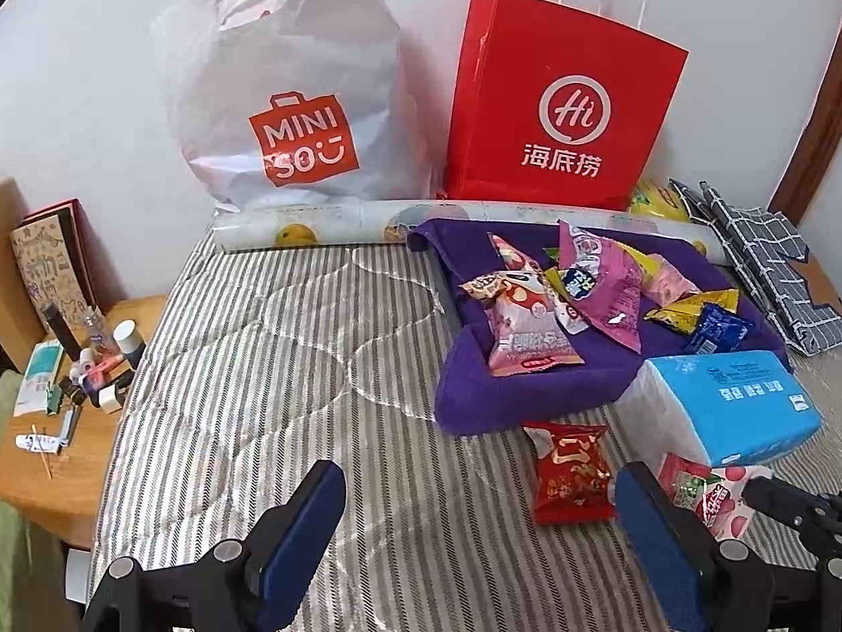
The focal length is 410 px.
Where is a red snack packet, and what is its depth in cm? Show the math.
Position in the image: (571, 471)
Edge pixels: (536, 476), (612, 468)
Size in pixels = sqrt((612 - 536)^2 + (476 - 468)^2) = 76 px
Actual size: about 4.5 cm
Depth = focal length * actual size / size in pixels = 410 * 4.5 / 76 = 24.3 cm
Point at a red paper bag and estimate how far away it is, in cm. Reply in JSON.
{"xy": [565, 106], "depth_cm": 38.0}
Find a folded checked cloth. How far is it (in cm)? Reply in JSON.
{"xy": [768, 266], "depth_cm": 43.7}
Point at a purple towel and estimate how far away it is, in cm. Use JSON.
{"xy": [514, 395], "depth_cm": 24.8}
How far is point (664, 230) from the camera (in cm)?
46.9
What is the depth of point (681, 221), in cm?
53.6
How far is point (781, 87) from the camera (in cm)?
46.0
